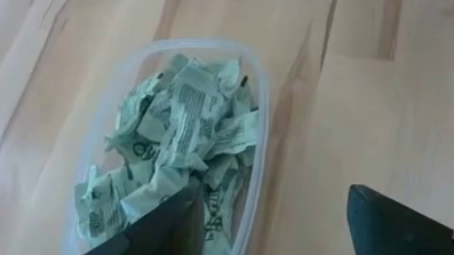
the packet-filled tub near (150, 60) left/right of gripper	left
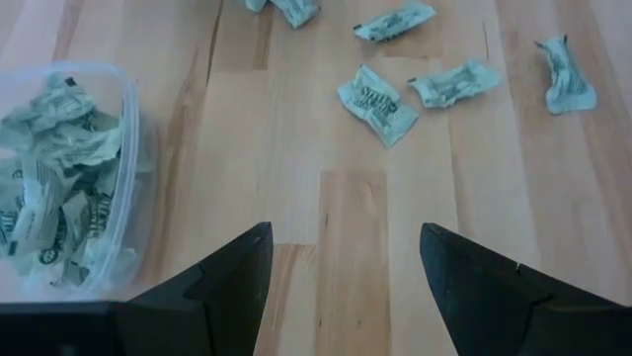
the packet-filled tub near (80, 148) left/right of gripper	left
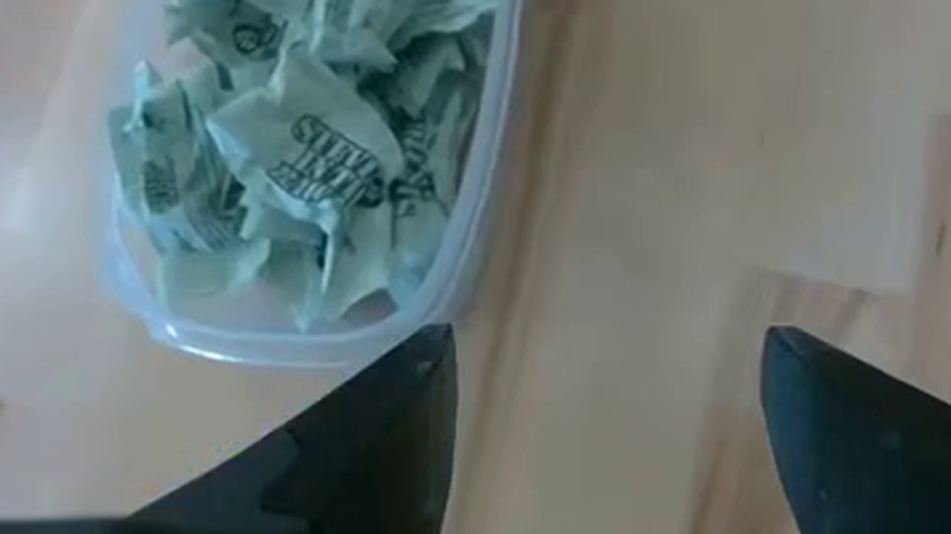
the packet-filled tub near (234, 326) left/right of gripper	left
